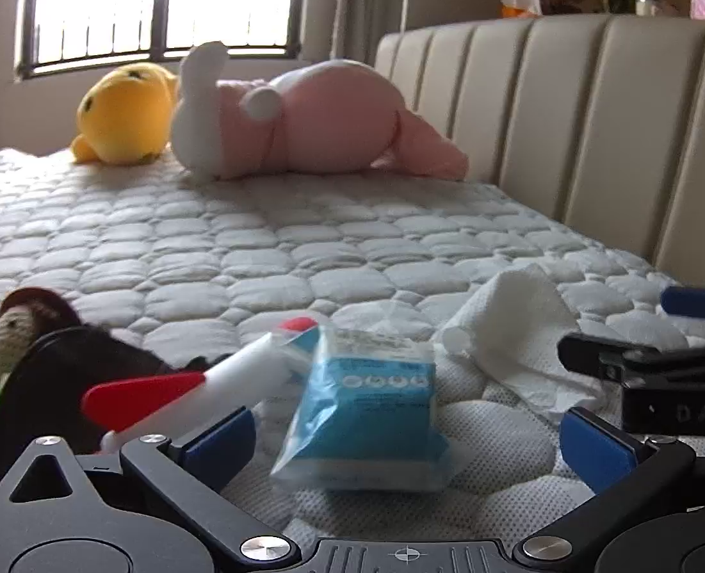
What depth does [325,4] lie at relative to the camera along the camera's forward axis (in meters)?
1.909

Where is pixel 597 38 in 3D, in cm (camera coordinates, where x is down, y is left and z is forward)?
(-37.2, -35.0, 57.2)

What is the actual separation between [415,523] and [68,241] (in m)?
0.506

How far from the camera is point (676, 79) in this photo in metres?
0.454

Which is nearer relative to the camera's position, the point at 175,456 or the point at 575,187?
the point at 175,456

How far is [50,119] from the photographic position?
1.731 m

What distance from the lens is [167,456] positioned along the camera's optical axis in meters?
0.097

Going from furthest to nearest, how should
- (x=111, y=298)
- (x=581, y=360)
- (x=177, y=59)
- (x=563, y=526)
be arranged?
(x=177, y=59), (x=111, y=298), (x=581, y=360), (x=563, y=526)

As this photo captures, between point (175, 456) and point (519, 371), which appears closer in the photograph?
point (175, 456)

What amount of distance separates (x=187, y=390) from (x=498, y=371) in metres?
0.191

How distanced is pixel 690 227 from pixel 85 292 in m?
0.646

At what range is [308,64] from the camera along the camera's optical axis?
2.048 meters

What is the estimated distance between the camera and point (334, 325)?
1.153 ft

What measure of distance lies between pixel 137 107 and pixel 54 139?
1.360 metres

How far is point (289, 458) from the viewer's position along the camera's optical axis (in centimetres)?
17.9

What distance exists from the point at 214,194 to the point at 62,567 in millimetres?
684

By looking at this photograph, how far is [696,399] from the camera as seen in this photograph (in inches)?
4.79

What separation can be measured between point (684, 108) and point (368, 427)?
1.786 feet

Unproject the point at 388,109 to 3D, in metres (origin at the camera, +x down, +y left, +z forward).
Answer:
(-0.291, -0.056, 0.753)

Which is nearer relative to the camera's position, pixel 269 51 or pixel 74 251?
pixel 74 251

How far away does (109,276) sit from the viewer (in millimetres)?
413

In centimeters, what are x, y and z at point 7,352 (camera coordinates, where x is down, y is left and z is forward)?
(3.3, 18.3, 20.2)

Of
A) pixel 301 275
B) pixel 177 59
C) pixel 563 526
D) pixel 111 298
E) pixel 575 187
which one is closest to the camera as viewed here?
pixel 563 526
